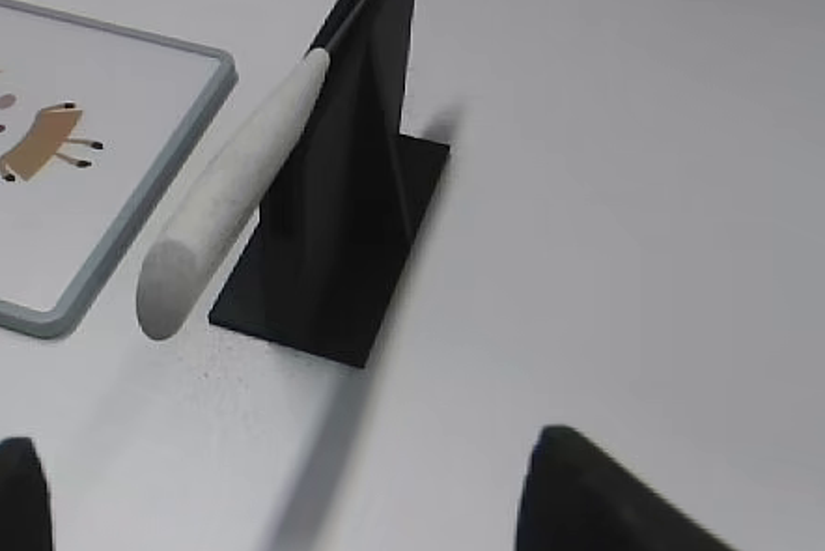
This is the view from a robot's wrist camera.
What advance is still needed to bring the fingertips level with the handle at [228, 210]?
6.5 inches
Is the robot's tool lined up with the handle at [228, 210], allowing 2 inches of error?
Yes
